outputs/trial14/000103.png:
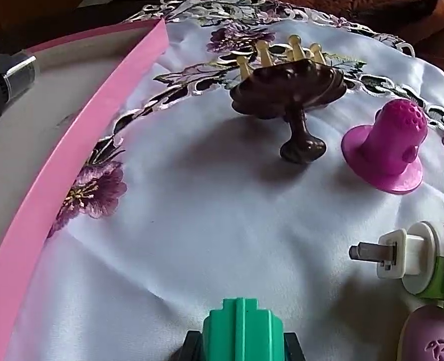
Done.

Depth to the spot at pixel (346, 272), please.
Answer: 0.130m.
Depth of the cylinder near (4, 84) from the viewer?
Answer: It's 0.222m away.
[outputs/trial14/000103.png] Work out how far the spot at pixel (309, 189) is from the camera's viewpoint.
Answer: The depth is 0.161m.
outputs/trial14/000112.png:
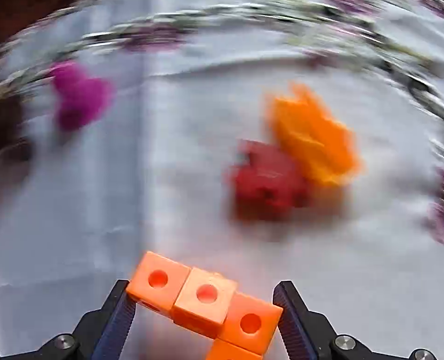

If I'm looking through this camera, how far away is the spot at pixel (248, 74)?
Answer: About 0.202m from the camera.
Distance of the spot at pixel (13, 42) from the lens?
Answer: 0.296m.
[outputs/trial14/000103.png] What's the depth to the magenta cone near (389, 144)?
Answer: Roughly 0.156m.
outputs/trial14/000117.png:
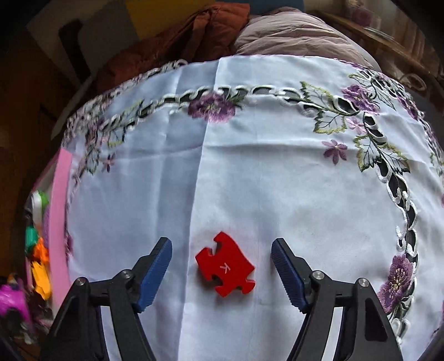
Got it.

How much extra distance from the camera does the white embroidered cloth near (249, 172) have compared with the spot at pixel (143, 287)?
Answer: Around 0.082m, I think.
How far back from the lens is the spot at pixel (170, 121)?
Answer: Maybe 0.189m.
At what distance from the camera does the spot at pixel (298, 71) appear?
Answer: Approximately 0.184m.
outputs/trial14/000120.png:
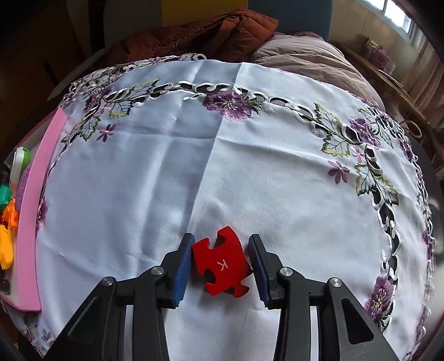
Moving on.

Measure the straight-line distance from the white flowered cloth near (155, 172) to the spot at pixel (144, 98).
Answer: Just about 0.129m.
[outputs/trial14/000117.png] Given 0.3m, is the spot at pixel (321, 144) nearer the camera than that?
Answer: Yep.
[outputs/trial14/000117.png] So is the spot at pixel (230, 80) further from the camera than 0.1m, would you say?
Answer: Yep.
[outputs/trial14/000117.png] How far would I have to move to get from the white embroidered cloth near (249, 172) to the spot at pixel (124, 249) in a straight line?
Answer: approx 0.141m
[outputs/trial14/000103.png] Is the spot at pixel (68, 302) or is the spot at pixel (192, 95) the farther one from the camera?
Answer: Looks like the spot at pixel (192, 95).
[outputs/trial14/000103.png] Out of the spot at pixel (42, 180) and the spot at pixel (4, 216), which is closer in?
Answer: Looks like the spot at pixel (42, 180).
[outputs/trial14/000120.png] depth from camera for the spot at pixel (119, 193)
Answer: Maybe 0.133m.
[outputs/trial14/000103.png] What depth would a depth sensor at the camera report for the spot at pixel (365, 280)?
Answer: Somewhere near 0.127m.
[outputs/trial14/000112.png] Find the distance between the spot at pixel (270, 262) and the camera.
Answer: Roughly 0.141m.
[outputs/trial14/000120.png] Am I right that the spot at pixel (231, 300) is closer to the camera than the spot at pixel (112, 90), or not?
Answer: Yep.
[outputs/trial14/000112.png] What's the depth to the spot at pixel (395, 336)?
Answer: Somewhere near 0.113m.
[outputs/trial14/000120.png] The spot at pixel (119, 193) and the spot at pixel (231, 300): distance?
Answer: Estimated: 0.126m.
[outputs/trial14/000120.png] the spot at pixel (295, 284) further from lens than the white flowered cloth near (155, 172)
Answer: Nope.
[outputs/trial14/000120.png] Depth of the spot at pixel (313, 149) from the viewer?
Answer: Approximately 0.157m.
